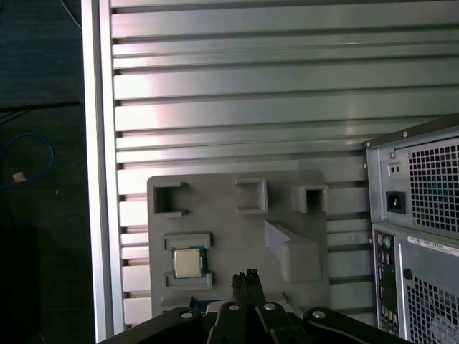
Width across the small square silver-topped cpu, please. I'd say 3.3 cm.
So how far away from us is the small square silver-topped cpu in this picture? About 32.9 cm from the camera.
